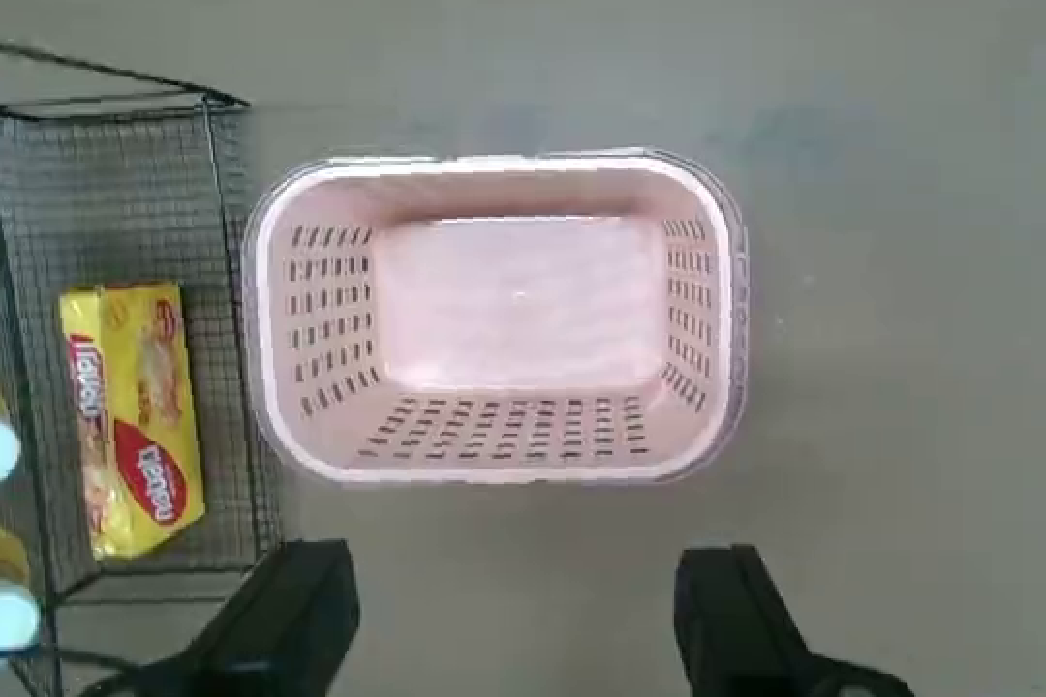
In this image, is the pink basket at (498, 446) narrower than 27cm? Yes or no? Yes
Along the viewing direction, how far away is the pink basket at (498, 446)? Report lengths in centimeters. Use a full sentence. Looking through the camera, the pink basket at (498, 446) is about 50.8cm away.
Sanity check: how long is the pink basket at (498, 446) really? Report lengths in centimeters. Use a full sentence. End to end, the pink basket at (498, 446) spans about 30.1cm.
